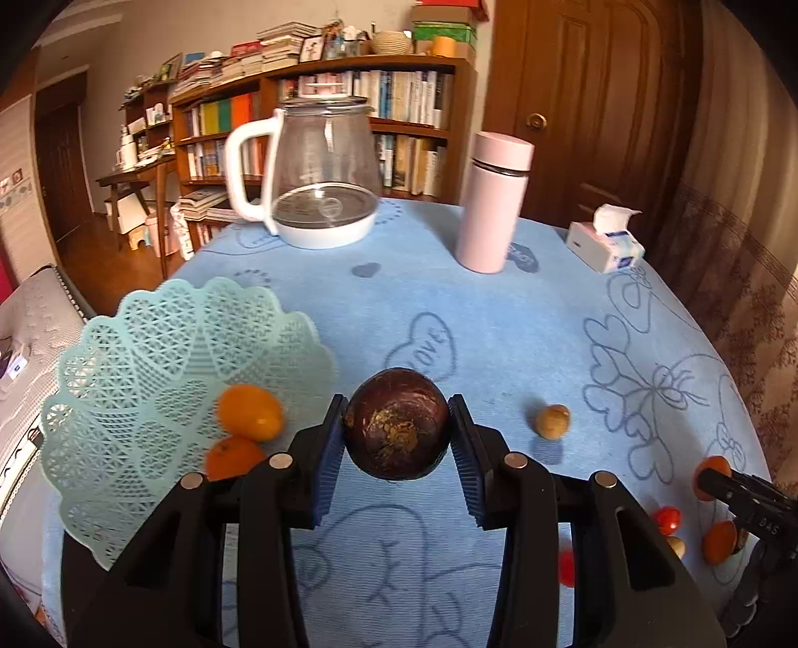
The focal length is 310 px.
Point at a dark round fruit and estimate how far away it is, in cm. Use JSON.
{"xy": [394, 419], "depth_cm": 10.0}
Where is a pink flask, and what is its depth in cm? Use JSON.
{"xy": [502, 158], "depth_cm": 25.9}
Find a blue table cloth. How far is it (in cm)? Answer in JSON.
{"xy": [397, 567], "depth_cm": 13.0}
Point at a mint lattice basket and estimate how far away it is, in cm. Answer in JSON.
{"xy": [153, 437], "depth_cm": 15.6}
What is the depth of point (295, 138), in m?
0.288
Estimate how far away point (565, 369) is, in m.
0.247
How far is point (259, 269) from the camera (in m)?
0.311
